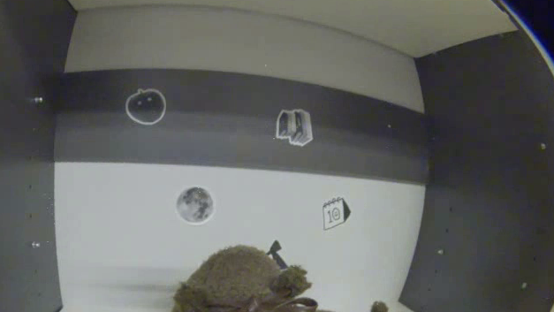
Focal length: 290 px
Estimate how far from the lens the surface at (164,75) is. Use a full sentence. The camera depth at the surface at (164,75) is 11.8 inches.
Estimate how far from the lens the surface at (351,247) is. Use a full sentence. The camera depth at the surface at (351,247) is 14.6 inches.
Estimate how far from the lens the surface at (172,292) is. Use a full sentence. The camera depth at the surface at (172,292) is 11.1 inches.
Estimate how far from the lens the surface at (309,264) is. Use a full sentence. The camera depth at the surface at (309,264) is 13.7 inches.
